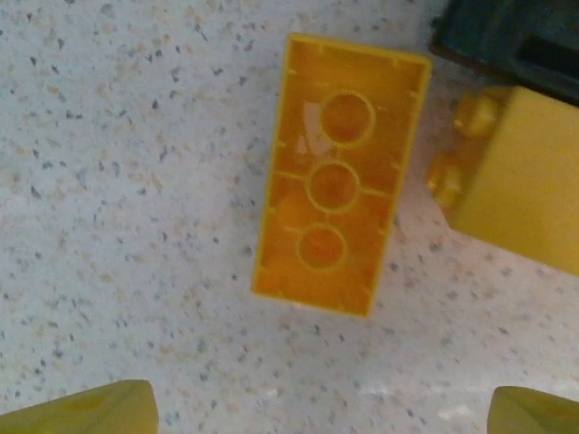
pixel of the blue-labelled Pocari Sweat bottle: blue-labelled Pocari Sweat bottle not found
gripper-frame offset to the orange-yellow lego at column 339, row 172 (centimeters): 0.4 right, 3.7 up, 3.9 forward
